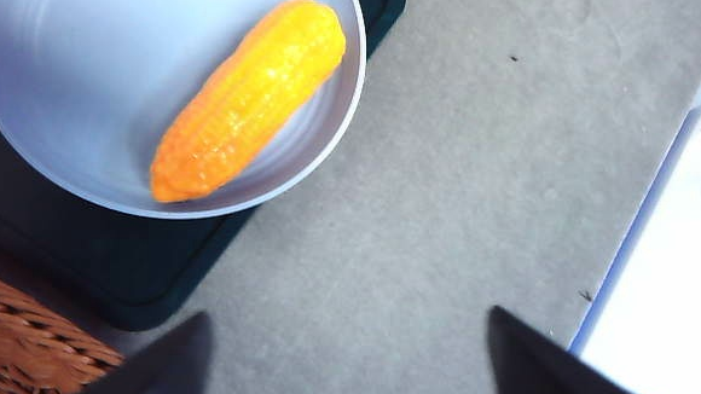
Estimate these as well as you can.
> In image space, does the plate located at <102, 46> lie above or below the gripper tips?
The plate located at <102, 46> appears above the gripper tips in the photo.
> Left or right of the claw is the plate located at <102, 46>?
Left, judging by the image.
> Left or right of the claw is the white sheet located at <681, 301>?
Right, judging by the image.
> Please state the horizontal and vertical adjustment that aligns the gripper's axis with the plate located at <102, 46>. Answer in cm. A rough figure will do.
Aligning the claw with the plate located at <102, 46> in the gripper's frame takes 14 centimetres to the left and 4 centimetres up.
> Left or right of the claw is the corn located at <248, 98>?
Left, judging by the image.
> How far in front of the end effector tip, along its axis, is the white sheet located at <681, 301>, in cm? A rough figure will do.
21 centimetres in the pointing direction.
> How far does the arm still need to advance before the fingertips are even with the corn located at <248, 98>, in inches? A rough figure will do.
7 inches along the approach axis.
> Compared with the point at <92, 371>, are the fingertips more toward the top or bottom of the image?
The fingertips are closer to the top edge than the point at <92, 371>.
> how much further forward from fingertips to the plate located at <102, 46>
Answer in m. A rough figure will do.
0.21 metres ahead.
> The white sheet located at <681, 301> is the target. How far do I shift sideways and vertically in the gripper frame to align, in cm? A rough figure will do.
It's 22 centimetres to the right and 13 centimetres down in the gripper's frame.
